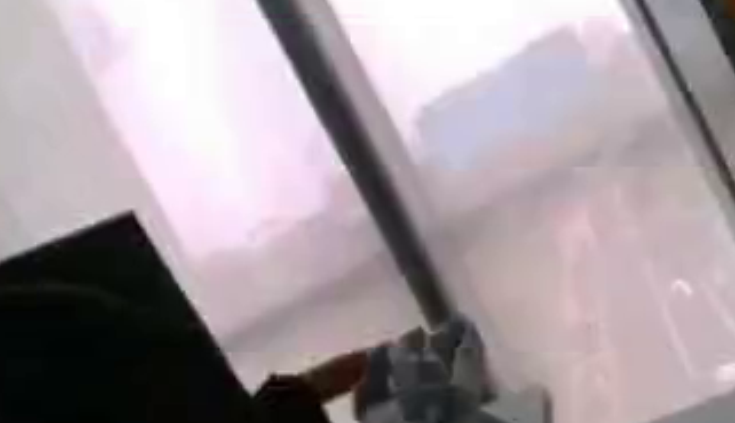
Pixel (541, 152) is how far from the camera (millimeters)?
It's 1726 mm away.
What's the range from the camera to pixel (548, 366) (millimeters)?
Roughly 1805 mm from the viewpoint.
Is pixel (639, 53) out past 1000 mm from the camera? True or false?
true
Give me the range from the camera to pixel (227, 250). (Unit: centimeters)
Pixel (227, 250) sits about 201.0 cm away.
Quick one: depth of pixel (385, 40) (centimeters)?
179.6 cm or so.
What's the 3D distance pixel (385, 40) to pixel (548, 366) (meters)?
roughly 0.870 m
